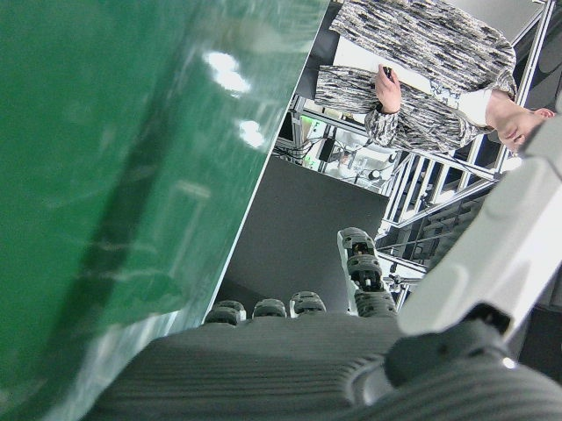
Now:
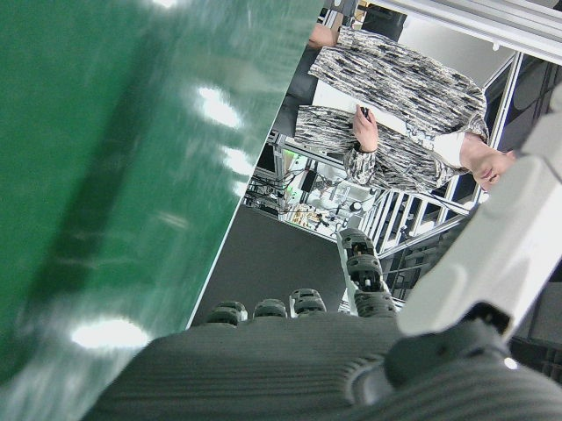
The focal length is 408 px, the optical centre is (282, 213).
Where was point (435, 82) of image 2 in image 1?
[462, 36]
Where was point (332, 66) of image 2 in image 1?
[354, 21]
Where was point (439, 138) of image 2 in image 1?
[465, 96]
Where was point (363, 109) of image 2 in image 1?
[385, 69]
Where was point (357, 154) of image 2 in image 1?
[379, 116]
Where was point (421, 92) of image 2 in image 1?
[447, 47]
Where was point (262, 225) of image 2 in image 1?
[292, 174]
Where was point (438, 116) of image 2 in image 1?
[464, 72]
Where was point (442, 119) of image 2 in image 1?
[468, 76]
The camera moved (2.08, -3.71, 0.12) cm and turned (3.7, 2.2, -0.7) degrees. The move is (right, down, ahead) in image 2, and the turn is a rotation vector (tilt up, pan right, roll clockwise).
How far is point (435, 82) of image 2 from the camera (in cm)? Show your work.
In image 1: (462, 36)
Lens distortion: small
Without the rotation = (462, 36) rotated by (-3.7, -2.2, 0.7) degrees = (441, 71)
Shift in y = 71 - 82 = -11 px
Pixels from centre = 71 - 213 = -142 px
Depth = (focal length × move down - pixels from centre × move ahead) / shift = (408 × (-3.71) - (-142) × 0.12) / (-11) = (-1513.68 - (-17.04)) / (-11) = -1496.64 / (-11) = 136.1 cm
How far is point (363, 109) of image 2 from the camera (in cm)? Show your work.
In image 1: (385, 69)
Lens distortion: small
Without the rotation = (385, 69) rotated by (-3.7, -2.2, 0.7) degrees = (368, 100)
Shift in y = 100 - 109 = -9 px, too small to triangulate
Estimated depth ≈ 138.5 cm
